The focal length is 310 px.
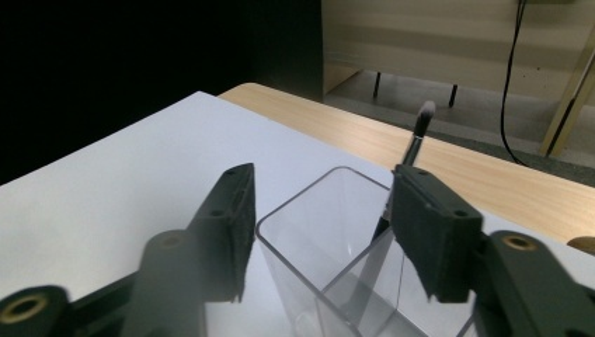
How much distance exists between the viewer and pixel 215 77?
91.6 centimetres

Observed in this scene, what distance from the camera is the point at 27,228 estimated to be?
0.316m

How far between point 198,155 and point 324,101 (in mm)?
1510

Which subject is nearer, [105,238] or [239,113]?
[105,238]

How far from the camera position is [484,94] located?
159.3 cm

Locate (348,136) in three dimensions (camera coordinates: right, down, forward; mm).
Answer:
(67, -39, 394)

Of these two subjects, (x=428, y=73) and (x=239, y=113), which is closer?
(x=239, y=113)

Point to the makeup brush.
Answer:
(410, 159)

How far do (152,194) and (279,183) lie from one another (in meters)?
0.141

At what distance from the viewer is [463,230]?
0.218 ft

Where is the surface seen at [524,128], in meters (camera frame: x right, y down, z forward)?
(1.001, -0.172, 1.333)

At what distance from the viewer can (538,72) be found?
104.2 cm

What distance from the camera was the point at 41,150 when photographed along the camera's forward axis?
659mm

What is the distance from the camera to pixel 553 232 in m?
0.246

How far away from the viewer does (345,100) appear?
5.878ft

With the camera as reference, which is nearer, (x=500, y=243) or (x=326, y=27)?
(x=500, y=243)

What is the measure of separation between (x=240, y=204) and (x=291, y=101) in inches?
16.97

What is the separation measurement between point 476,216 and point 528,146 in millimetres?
1495
